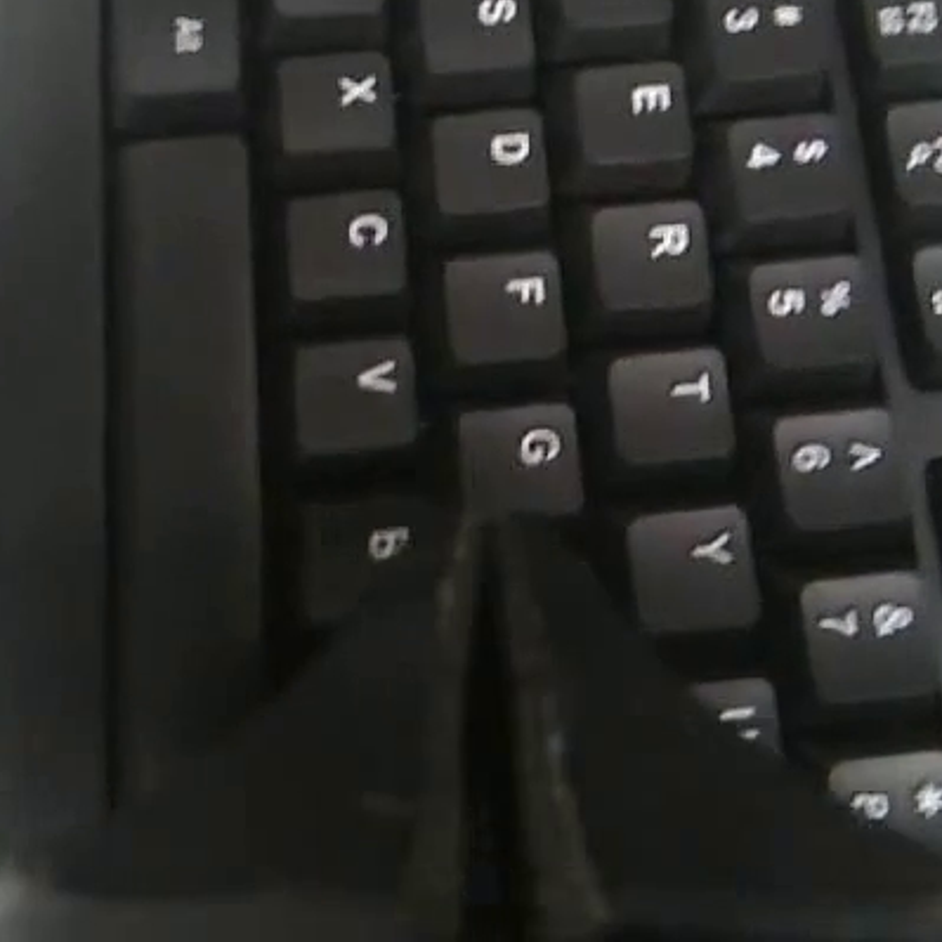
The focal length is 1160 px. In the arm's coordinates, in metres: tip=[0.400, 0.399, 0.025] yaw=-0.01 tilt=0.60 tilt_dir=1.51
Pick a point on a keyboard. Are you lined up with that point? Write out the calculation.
Keyboard: pixel (579, 168)
Going straight down, the gripper lands at: (475, 650)
Gap right in the image: about 0.012 m
Gap up in the image: about 0.061 m
Image right, in the arm's axes = (cos(yaw), sin(yaw)) = (cos(-0.01), sin(-0.01)) = (1.000, -0.010)
Image up, in the arm's axes = (-sin(yaw), cos(yaw)) = (0.010, 1.000)
Move = gap right * image right + gap up * image up = 0.012 * (1.000, -0.010) + 0.061 * (0.010, 1.000) = (0.013, 0.061) m
Target = tip + move = (0.400, 0.399) + (0.013, 0.061) = (0.413, 0.460) m
Length of the move = sqrt(0.013^2 + 0.061^2) = 0.062 m
Lined up (within 0.02 m)? 0.062 >= 0.02, so no
